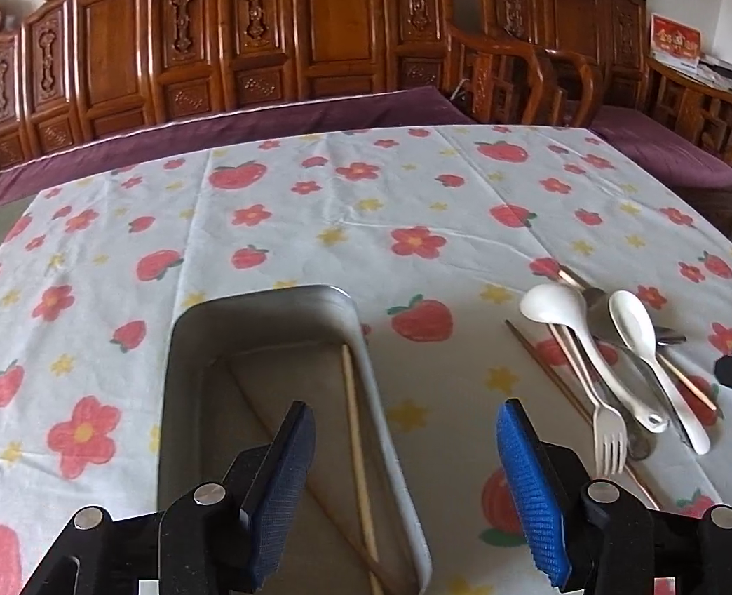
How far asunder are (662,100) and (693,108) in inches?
6.72

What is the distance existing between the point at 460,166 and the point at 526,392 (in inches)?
14.18

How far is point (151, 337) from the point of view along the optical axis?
32.8 centimetres

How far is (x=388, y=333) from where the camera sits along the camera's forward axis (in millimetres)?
327

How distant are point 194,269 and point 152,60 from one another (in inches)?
40.63

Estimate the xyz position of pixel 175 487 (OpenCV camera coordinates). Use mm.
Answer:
(-103, 99, 197)

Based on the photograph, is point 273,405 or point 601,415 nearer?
point 601,415

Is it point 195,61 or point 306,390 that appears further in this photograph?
point 195,61

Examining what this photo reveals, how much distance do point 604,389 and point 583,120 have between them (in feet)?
2.411

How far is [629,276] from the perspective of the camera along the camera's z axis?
1.232 ft

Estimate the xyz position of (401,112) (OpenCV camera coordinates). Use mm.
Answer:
(82, -468, 1020)

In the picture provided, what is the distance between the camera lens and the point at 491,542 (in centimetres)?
20.5

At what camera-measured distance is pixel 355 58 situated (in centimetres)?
113.2

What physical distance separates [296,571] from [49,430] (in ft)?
0.721

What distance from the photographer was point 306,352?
310 mm

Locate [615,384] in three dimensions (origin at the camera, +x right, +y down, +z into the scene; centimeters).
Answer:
(17.9, 6.3, 26.8)

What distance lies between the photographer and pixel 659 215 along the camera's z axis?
470mm

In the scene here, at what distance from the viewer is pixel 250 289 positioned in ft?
1.211

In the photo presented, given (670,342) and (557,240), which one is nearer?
(670,342)

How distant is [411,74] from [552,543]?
133.1cm

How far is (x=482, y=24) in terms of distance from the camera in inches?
44.60

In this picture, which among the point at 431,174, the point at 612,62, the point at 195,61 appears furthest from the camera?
the point at 612,62

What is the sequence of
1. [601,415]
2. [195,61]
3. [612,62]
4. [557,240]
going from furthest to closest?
[612,62], [195,61], [557,240], [601,415]
